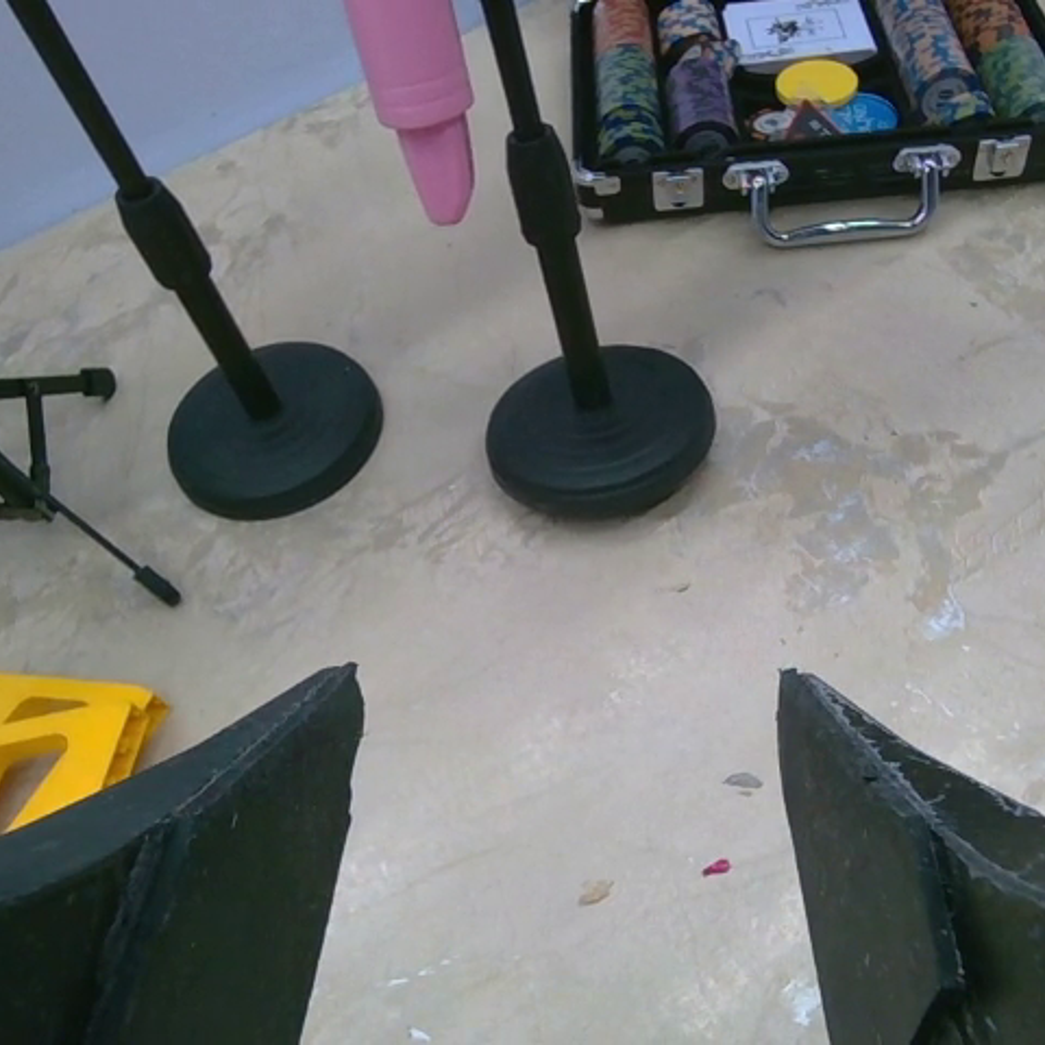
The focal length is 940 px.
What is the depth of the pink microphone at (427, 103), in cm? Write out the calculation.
Physical span ≈ 3.0 cm
Opposite edges: (377, 118), (471, 91)
Apparent span = √((471 − 377)² + (118 − 91)²) = 98 px
Depth = focal length × physical span ÷ apparent span = 940 × 3.0 ÷ 98 = 28.8 cm
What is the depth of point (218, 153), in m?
0.640
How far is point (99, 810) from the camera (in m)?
0.088
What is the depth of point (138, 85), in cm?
62.1
